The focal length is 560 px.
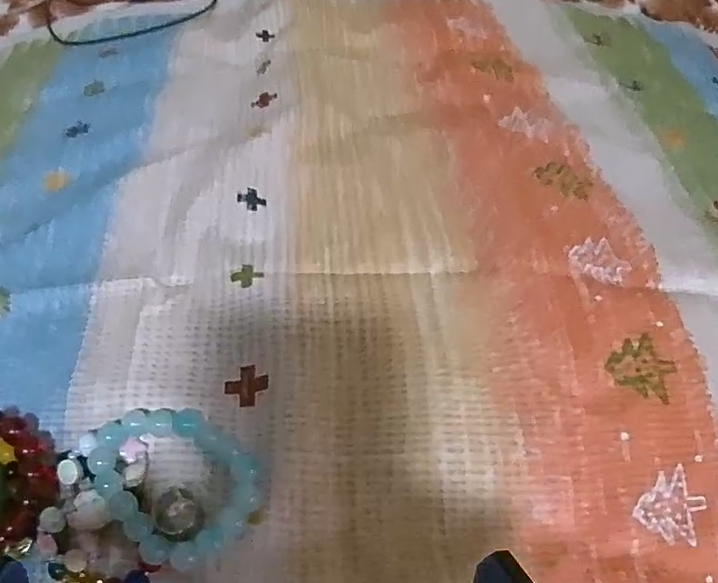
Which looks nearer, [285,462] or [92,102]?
[285,462]

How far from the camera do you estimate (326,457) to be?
216 mm

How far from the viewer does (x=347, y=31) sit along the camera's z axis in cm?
46.4

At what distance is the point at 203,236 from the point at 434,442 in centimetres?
16.0

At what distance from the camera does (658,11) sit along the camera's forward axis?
583mm

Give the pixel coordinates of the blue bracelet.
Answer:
(170, 490)

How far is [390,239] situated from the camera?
0.292 meters

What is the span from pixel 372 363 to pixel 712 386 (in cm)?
18.2

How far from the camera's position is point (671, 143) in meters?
0.396

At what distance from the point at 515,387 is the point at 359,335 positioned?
0.243 ft

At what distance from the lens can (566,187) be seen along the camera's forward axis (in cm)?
33.6

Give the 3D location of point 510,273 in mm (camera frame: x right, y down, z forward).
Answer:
(77, -11, 282)

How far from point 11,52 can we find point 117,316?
0.448 m

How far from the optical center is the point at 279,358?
243mm

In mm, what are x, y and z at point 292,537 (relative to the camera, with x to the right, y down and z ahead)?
(-23, 91, 193)

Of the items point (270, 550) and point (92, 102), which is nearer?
point (270, 550)

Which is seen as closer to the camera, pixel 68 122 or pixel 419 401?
pixel 419 401

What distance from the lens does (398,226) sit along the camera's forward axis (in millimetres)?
299
